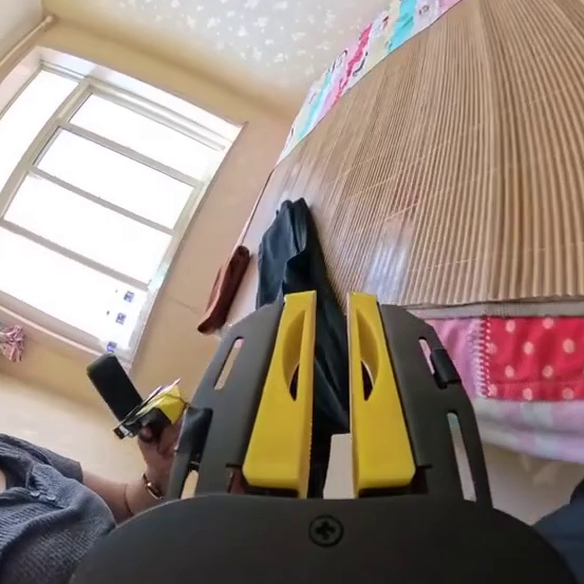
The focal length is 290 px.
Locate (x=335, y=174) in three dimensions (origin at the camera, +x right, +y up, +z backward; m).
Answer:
(0.085, 0.241, -0.577)

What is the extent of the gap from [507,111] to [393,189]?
0.171 metres

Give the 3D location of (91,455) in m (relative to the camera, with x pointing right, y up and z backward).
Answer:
(-0.806, -0.620, -0.910)

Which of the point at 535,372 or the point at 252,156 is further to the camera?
the point at 252,156

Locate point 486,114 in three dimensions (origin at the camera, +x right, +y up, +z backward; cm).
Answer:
(19.4, 18.7, -23.2)

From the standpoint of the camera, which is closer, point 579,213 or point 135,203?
point 579,213

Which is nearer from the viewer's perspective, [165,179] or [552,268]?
[552,268]

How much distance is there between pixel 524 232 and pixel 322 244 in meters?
0.341

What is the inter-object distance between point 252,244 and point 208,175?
906 mm

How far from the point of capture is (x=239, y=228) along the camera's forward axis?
5.470 ft

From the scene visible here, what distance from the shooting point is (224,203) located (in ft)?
5.429

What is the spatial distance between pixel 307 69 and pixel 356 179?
1.416 metres

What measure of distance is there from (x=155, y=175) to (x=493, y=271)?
1966 millimetres

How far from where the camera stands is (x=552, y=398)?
11.9 centimetres

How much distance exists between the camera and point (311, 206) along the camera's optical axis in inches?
24.45

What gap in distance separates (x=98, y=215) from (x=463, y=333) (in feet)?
6.328

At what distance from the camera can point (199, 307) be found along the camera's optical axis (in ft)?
5.152

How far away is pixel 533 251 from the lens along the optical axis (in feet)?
0.483

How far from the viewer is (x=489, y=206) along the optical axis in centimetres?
19.4

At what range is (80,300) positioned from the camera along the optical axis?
57.79 inches

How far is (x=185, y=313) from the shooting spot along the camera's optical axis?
1538mm
